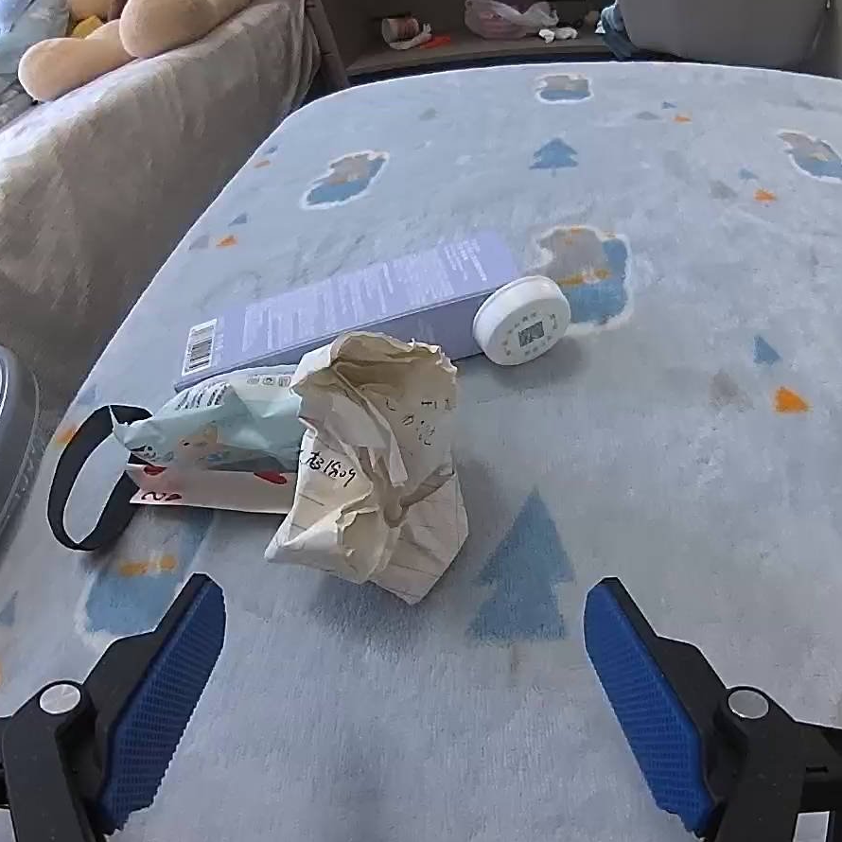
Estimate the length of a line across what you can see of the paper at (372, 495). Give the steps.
Physical size ≈ 6.6 cm
Edge pixels: (360, 582), (396, 340)
Apparent size = √((396 − 360)² + (582 − 340)²) = 245 px
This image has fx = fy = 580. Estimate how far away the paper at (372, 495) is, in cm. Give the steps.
Depth = focal length × physical size / apparent size = 580 × 6.6 / 245 = 15.6 cm
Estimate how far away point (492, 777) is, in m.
0.14
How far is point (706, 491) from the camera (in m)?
0.18
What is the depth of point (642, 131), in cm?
36.0
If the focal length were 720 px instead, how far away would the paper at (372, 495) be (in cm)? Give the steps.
Depth = focal length × physical size / apparent size = 720 × 6.6 / 245 = 19.4 cm
